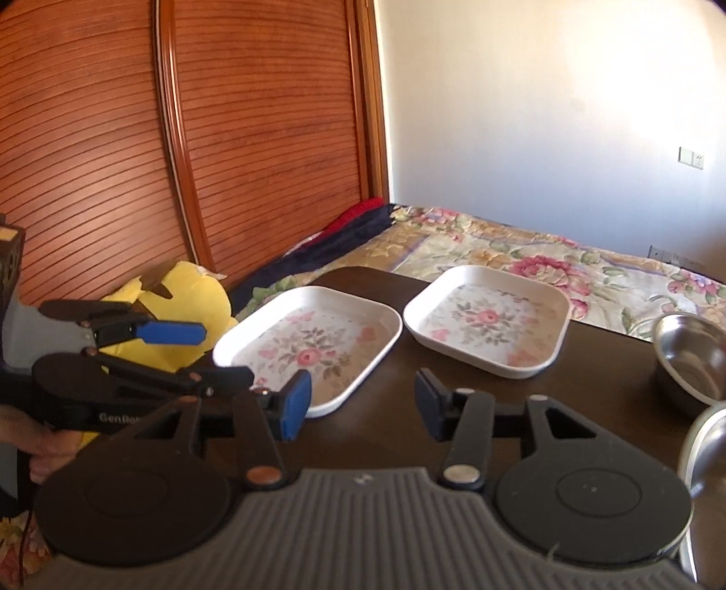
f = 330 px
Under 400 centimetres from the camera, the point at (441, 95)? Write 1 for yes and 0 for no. 1
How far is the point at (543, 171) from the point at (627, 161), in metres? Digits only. 0.521
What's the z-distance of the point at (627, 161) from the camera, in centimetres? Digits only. 128.3
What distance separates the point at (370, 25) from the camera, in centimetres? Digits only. 160.6
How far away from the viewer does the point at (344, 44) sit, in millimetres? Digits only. 920
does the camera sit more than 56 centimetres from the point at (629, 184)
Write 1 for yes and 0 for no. 1
